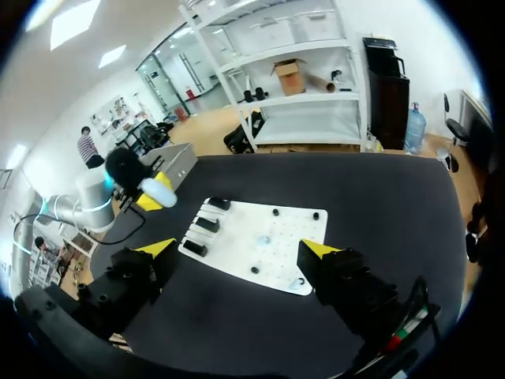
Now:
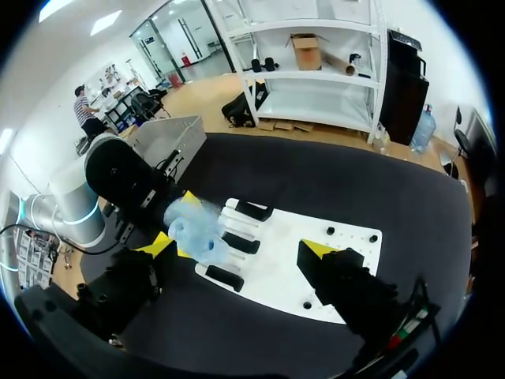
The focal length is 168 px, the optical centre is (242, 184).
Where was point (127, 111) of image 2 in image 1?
[136, 143]
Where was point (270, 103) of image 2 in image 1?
[266, 130]
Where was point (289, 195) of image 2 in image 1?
[250, 191]
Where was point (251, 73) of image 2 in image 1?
[244, 103]
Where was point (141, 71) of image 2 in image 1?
[148, 105]
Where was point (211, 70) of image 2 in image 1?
[213, 103]
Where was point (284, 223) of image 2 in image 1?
[243, 209]
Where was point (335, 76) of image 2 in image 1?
[319, 96]
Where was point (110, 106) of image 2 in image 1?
[120, 138]
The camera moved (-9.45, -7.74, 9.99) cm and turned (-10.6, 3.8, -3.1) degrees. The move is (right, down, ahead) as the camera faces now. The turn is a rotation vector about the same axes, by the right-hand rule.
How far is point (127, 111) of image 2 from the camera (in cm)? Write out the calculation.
In image 1: (136, 143)
Lens distortion: too large to triangulate
Depth ≈ 257.5 cm
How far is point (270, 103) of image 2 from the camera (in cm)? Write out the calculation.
In image 1: (266, 130)
Lens distortion: too large to triangulate
Depth ≈ 156.2 cm
